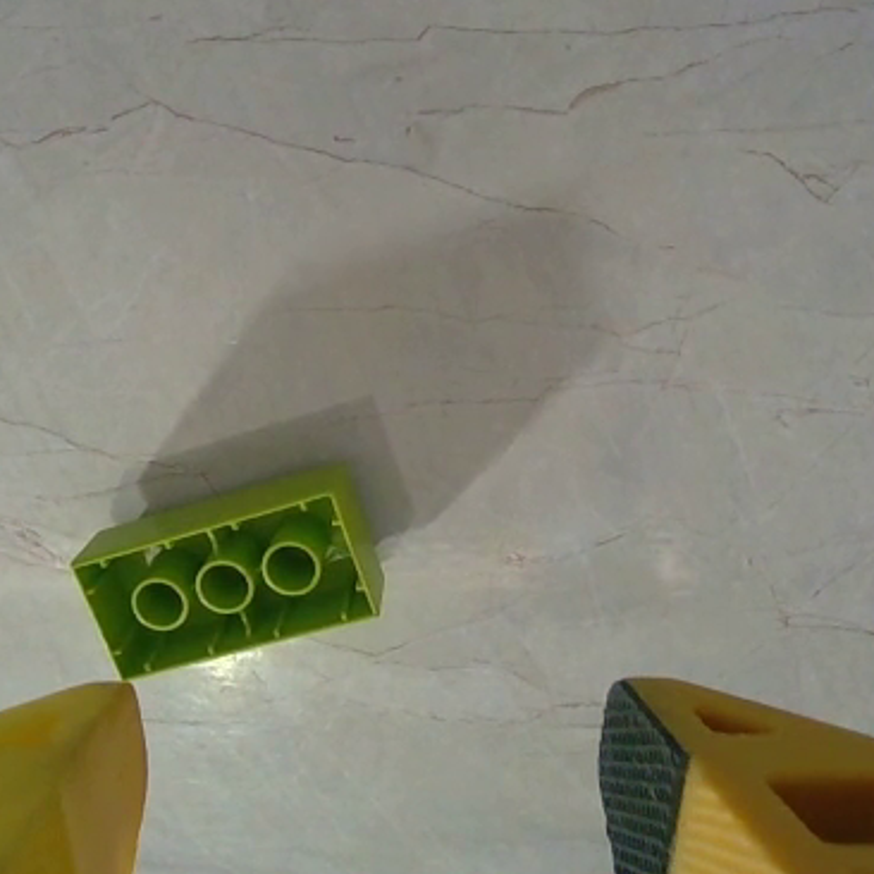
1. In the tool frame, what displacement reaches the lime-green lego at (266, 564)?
2.3 centimetres to the left / 5.6 centimetres down / 10.0 centimetres forward.
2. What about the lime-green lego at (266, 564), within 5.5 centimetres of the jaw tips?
No.
